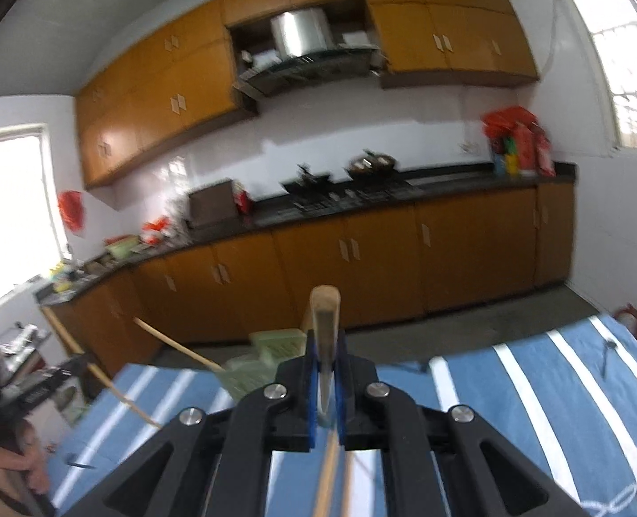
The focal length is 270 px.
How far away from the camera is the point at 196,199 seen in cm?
196.7

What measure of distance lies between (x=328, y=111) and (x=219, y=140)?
2.783ft

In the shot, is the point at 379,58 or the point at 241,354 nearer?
the point at 379,58

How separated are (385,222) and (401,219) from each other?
0.086 metres

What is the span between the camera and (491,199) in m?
1.254

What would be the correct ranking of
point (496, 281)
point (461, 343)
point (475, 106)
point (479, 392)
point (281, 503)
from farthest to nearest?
point (475, 106) > point (496, 281) > point (461, 343) > point (479, 392) > point (281, 503)

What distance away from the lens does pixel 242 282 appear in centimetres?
156.7

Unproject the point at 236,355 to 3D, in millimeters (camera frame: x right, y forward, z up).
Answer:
(-537, 1652, -629)

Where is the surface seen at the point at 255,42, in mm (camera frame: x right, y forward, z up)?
(-483, 1535, 1626)

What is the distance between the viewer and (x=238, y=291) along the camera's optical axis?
5.215ft

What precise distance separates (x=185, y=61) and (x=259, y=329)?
1899 millimetres

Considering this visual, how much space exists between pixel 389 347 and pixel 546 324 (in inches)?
38.37

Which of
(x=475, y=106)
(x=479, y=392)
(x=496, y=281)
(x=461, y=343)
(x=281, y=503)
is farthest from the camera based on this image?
(x=475, y=106)

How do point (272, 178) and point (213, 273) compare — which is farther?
point (272, 178)

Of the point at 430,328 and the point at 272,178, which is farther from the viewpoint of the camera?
the point at 272,178

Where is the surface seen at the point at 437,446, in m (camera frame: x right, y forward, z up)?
(0.034, 0.059, -0.054)

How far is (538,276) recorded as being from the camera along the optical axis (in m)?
1.347

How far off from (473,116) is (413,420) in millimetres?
2191

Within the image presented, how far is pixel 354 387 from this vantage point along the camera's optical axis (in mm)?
79

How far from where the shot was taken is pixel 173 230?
80.26 inches

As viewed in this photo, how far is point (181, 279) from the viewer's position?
5.272ft

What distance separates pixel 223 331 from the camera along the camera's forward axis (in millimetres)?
1712

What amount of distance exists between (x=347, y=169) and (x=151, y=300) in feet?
5.277
